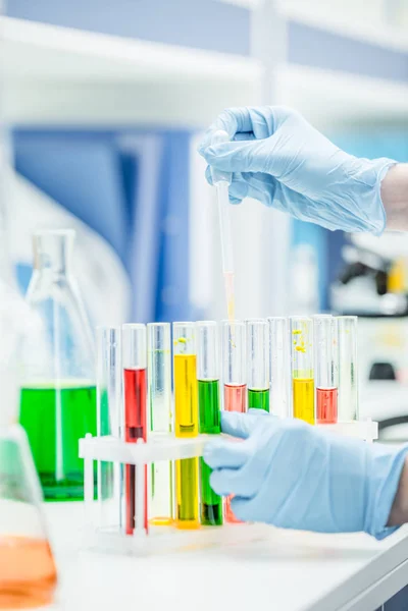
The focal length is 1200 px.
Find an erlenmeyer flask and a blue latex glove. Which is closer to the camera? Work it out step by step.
Erlenmeyer flask: pixel (57, 369), depth ~ 89.1 cm
Blue latex glove: pixel (297, 169), depth ~ 101.3 cm
Compare the depths: 89.1 < 101.3
Answer: erlenmeyer flask
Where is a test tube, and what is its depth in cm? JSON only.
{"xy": [135, 418], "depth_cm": 80.9}
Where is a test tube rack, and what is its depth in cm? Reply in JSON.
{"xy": [167, 534], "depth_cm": 80.5}
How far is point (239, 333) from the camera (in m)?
0.85
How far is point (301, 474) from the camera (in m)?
0.79
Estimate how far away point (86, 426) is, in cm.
88.6
